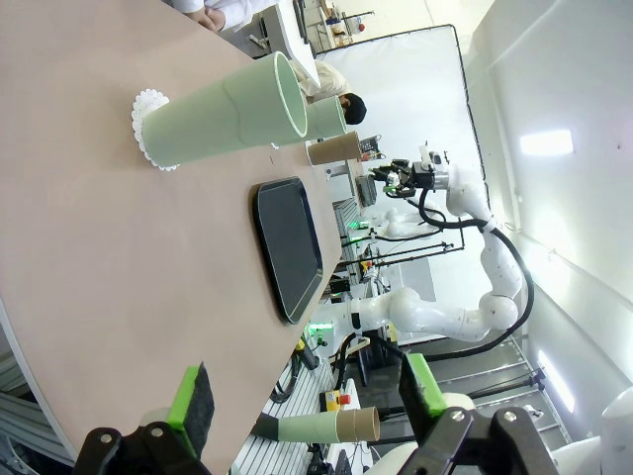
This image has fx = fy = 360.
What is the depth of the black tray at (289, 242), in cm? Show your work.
Actual size ~ 27.7 cm
Edges: (274, 182), (305, 309)
Size in the image = sqrt((305 - 274)**2 + (309 - 182)**2) = 131 px
Distance from the camera = focal length * actual size / size in the image = 360 * 27.7 / 131 = 76.1 cm
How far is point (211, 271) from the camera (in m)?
0.429
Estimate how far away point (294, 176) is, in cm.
92.7
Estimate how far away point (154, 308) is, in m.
0.310
